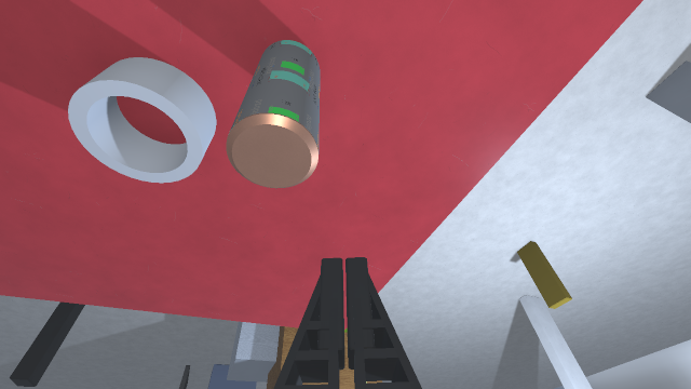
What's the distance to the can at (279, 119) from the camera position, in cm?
15.9 centimetres
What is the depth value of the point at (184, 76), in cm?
26.4 centimetres
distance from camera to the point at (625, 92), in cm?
109.6 centimetres
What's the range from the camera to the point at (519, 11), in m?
0.248 metres
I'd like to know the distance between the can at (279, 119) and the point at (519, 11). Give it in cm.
23.0 centimetres
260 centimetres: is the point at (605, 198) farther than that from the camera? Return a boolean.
False
